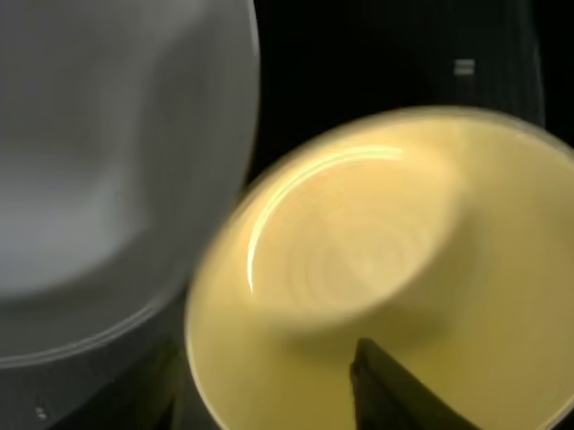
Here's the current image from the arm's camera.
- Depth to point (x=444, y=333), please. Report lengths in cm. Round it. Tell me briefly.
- About 16 cm.
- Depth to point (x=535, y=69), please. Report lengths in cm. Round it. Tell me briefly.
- About 13 cm.
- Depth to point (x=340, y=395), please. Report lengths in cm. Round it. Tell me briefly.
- About 15 cm.
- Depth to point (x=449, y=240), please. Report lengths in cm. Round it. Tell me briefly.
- About 15 cm.
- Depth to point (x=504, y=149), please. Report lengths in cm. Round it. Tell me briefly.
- About 11 cm.
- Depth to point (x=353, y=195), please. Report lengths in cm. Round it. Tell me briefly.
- About 14 cm.
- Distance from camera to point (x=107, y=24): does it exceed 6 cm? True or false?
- True
